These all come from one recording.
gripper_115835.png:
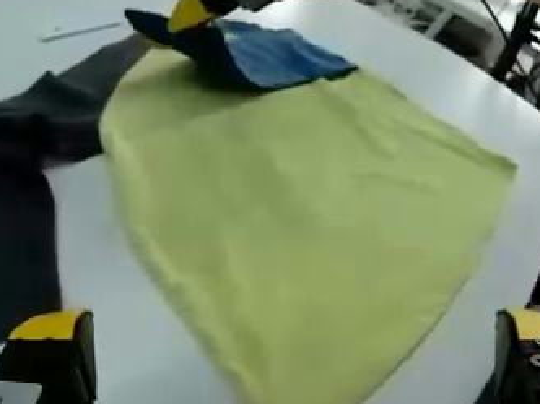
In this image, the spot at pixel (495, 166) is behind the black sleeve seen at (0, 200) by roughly 14 centimetres.
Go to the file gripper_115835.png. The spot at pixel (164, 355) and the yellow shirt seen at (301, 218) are 13 centimetres apart.
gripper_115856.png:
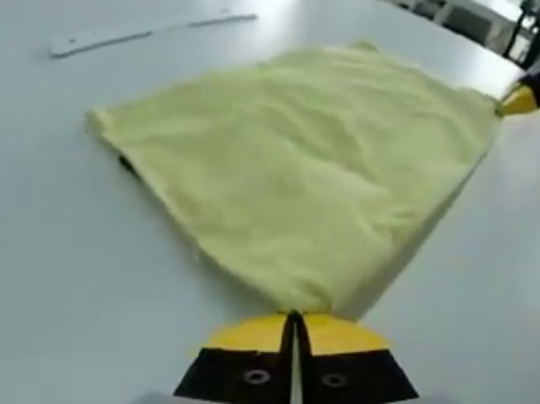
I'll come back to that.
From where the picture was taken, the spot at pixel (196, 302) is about 15 centimetres away.
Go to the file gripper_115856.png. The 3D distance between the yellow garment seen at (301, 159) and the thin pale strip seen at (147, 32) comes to 28 centimetres.
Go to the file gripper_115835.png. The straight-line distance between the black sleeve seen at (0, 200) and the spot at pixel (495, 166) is 47 centimetres.
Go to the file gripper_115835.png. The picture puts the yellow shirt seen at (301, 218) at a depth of 23 centimetres.
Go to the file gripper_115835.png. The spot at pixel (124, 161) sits 24 centimetres from the camera.
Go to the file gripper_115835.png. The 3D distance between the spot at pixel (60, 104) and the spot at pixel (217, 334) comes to 25 centimetres.
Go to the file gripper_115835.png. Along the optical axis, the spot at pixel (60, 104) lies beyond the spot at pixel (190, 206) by 4 centimetres.
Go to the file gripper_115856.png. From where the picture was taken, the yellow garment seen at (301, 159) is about 23 centimetres away.
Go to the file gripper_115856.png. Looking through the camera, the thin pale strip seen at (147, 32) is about 36 centimetres away.
